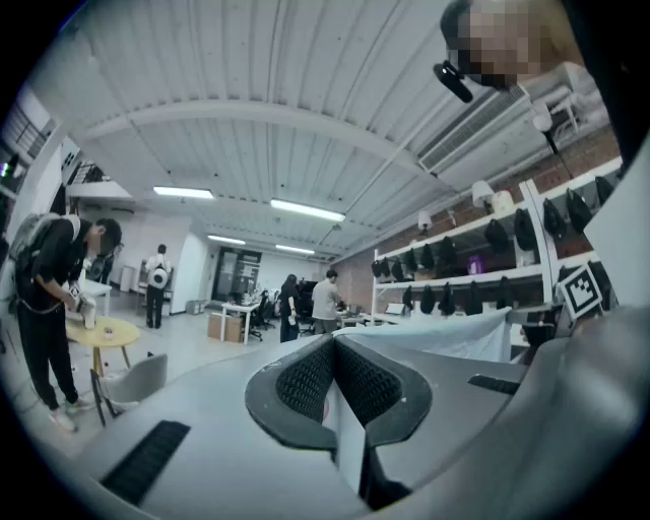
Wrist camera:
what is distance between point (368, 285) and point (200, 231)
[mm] 5245 mm
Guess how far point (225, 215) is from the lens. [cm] 351.2 cm
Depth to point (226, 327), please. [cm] 259.0 cm
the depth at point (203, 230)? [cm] 410.5 cm
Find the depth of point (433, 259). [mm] 1309 mm
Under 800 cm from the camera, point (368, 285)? yes
